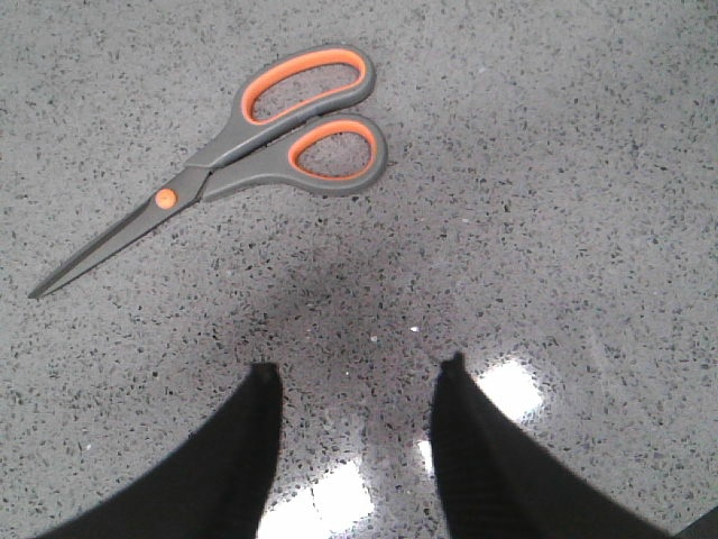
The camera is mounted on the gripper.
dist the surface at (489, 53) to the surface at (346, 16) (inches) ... 3.0
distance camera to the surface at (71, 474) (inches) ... 10.2
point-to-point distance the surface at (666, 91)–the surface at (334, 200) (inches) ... 6.8
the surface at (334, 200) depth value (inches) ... 10.9
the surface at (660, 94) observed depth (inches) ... 10.9
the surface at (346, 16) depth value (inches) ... 11.5
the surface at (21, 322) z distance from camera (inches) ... 10.7
